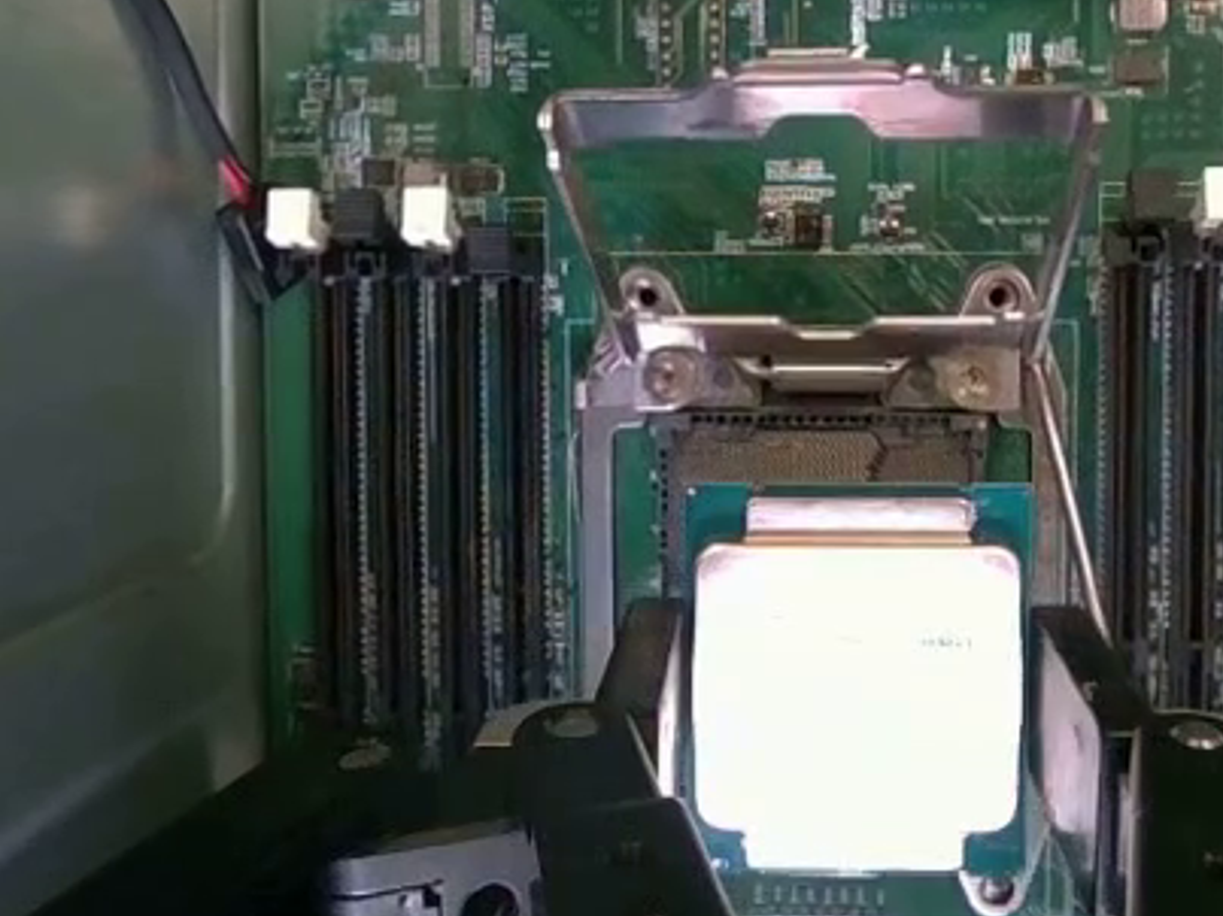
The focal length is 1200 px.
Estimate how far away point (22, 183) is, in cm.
14.2
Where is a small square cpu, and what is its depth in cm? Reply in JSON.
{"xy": [857, 614], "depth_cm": 14.3}
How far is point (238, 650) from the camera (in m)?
0.191
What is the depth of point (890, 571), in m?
0.143
